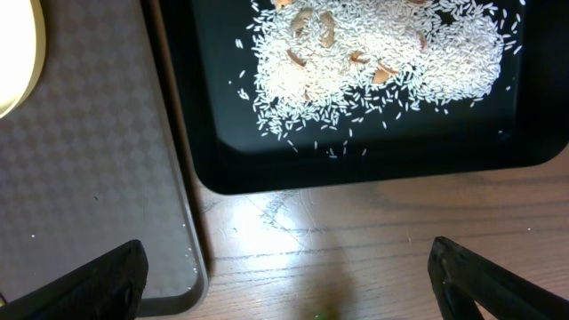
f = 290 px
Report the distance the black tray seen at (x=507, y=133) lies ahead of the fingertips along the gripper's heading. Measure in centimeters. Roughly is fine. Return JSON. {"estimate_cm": 15}
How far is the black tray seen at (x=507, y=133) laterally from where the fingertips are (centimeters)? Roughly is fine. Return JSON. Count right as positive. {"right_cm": 19}
